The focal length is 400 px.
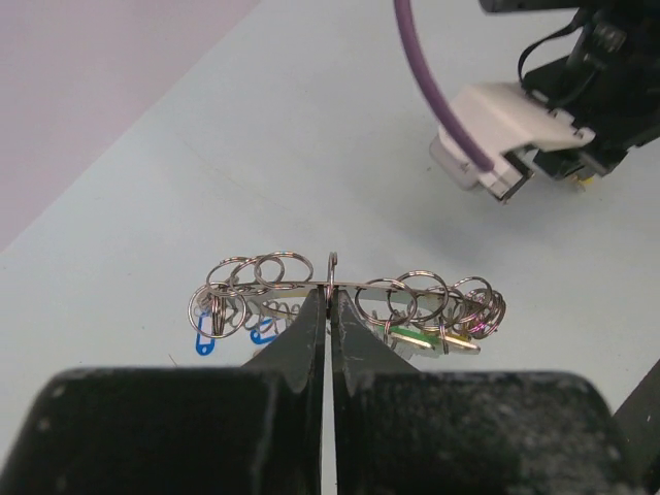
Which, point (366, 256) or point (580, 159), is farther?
point (366, 256)

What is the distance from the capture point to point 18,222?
59.6cm

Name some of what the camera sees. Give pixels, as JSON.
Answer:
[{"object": "keyring", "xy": [413, 294]}]

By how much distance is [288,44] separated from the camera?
0.582 meters

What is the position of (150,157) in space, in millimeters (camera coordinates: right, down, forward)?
(-268, -137, 586)

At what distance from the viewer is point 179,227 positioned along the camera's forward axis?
0.508 metres

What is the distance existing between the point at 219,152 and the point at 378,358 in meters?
0.509

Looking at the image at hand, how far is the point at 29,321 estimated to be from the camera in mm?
529

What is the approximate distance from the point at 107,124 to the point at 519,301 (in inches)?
23.88

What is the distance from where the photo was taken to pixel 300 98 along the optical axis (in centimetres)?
53.0

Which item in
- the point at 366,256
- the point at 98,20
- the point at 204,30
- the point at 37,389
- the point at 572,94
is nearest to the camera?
the point at 572,94

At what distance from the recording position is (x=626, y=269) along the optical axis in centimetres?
32.2

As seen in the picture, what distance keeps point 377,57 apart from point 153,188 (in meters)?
0.348

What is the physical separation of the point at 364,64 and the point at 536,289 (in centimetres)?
34.9

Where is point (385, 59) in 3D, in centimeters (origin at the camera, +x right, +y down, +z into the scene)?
(6.5, -24.1, 50.4)

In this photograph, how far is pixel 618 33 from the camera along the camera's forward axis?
0.206m

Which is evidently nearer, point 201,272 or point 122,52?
point 201,272

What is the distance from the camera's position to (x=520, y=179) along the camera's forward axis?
0.217m
